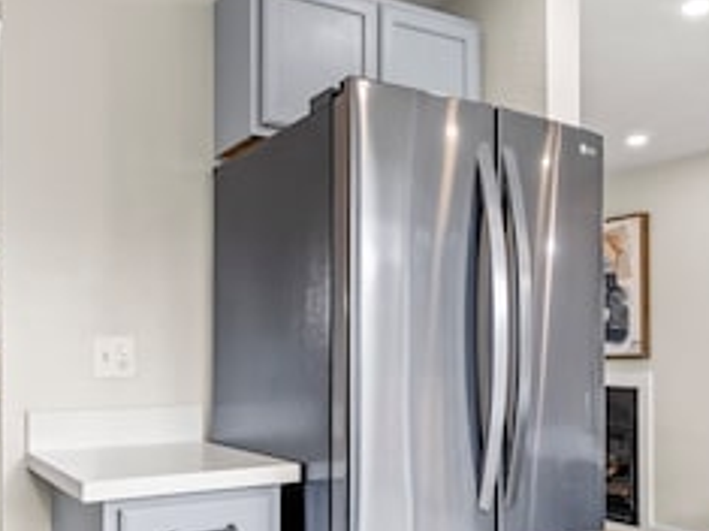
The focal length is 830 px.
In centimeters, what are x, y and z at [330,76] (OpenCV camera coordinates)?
(-6, -54, 254)

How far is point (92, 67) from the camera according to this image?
8.36 feet

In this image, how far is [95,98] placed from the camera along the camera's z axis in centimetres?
254

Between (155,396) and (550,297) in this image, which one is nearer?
(550,297)

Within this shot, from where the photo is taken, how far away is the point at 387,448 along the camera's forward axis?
70.7 inches

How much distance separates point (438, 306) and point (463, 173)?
32cm

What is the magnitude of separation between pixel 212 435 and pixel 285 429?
547mm

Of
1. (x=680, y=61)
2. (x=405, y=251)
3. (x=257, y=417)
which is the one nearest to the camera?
(x=405, y=251)

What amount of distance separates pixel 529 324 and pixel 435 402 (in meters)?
0.31

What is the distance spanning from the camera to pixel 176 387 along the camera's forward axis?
2.55m

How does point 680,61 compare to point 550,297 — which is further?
point 680,61

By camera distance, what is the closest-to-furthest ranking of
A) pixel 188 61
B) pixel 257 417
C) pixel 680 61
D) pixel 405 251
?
pixel 405 251
pixel 257 417
pixel 188 61
pixel 680 61

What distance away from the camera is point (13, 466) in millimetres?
2291

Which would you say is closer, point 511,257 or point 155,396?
point 511,257

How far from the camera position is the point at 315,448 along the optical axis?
190 cm

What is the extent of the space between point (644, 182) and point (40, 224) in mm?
4246

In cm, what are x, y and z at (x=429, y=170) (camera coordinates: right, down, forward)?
(18, -20, 192)

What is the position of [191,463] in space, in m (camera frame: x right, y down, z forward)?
(-0.40, 0.50, 2.05)

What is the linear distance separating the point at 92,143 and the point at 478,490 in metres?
1.49

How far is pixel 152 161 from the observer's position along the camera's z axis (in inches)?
102

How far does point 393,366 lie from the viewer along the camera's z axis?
5.98 feet

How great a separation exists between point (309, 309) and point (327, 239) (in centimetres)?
18

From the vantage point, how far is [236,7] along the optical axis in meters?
2.56
